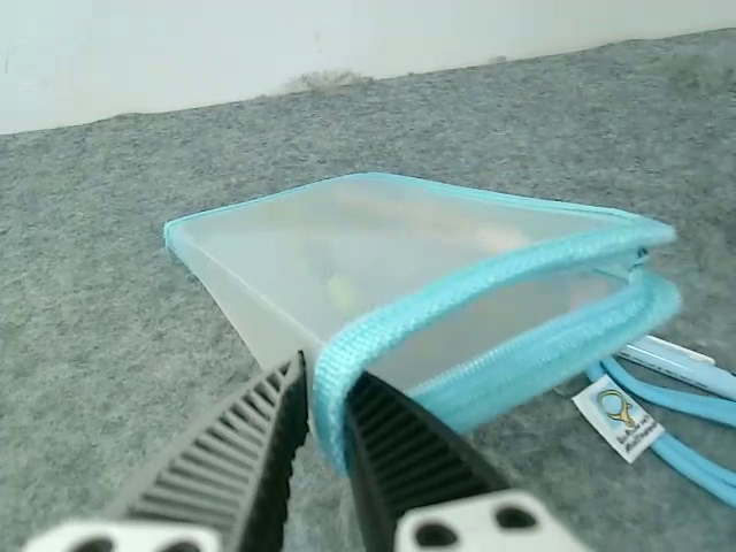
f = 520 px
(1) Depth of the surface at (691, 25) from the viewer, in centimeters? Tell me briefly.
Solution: The surface at (691, 25) appears at a camera distance of 44.8 cm.
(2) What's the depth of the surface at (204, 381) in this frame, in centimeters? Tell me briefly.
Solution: The range from the camera to the surface at (204, 381) is 23.2 cm.
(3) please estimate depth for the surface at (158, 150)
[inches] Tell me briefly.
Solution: The surface at (158, 150) has a depth from the camera of 14.5 in.
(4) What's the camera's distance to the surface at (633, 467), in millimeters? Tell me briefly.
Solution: The surface at (633, 467) is at a depth of 198 mm.
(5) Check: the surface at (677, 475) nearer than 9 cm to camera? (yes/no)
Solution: No.
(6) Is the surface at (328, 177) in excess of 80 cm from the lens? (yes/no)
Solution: No.
